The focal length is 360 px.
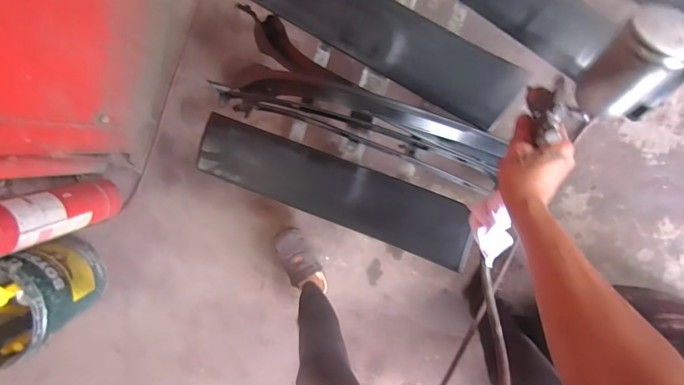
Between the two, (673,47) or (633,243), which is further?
(633,243)

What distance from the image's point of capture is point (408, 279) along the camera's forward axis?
3.689 feet

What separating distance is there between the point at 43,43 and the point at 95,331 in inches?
35.44

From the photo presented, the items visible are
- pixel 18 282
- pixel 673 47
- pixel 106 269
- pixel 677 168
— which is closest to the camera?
pixel 673 47

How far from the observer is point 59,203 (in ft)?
3.056

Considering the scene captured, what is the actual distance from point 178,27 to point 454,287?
1176 millimetres

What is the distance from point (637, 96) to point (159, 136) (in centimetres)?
115.7

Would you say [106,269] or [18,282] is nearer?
[18,282]

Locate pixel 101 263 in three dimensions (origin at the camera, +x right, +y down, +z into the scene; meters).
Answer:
(-0.784, 0.232, 1.159)

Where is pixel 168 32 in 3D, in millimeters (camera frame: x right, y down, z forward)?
(-530, -491, 1087)

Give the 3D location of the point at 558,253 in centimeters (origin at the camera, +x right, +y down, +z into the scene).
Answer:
(22.5, 6.3, 36.9)

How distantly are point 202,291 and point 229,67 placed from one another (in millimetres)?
737

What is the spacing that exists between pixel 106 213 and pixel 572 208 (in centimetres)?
140.7

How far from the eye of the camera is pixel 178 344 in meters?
1.217

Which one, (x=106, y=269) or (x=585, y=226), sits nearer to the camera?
(x=585, y=226)

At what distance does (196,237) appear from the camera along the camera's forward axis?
1173 mm

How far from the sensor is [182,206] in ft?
3.819

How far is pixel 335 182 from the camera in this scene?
2.398 feet

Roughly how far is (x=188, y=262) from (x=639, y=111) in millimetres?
1244

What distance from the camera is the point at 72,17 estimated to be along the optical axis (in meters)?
0.819

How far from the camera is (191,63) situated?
3.549 ft

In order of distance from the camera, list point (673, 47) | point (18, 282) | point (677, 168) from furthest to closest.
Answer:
point (677, 168), point (18, 282), point (673, 47)

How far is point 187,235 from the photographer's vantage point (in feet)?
3.838
